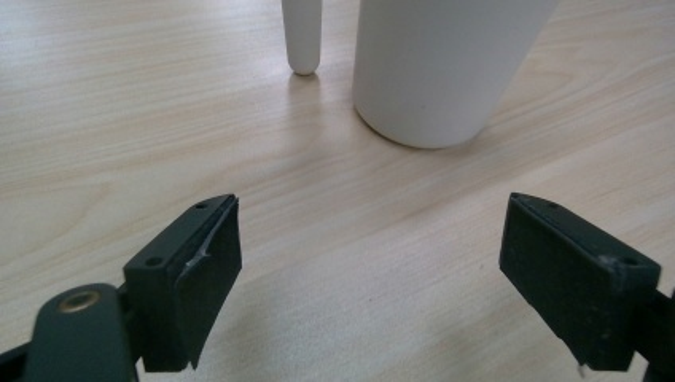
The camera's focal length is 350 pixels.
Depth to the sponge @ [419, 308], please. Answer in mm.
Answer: I can't spot any sponge.
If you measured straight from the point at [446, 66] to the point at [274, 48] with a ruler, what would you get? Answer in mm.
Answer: About 116 millimetres.
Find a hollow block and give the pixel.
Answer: I don't see any hollow block in this image.
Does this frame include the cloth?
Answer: No.
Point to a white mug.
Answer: [446, 67]
